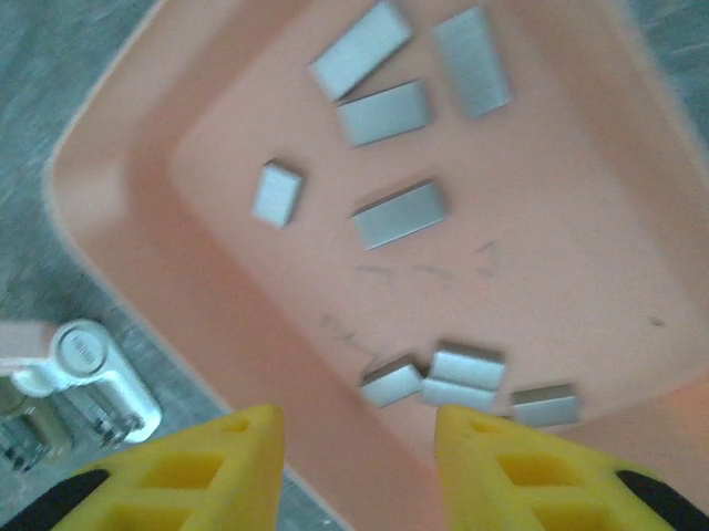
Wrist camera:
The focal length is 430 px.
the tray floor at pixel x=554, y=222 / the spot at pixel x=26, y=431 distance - 25 centimetres.
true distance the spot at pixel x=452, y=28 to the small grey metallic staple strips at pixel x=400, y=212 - 5 centimetres.
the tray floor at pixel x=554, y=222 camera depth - 13 centimetres.
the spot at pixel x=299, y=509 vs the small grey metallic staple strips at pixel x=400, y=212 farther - The spot at pixel x=299, y=509.
